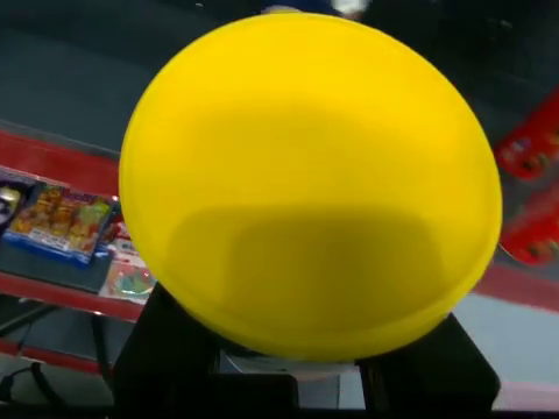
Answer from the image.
the spot at 111,353 camera depth	99.3 cm
the spot at 14,234 camera depth	68.0 cm
the spot at 120,103 camera depth	41.7 cm
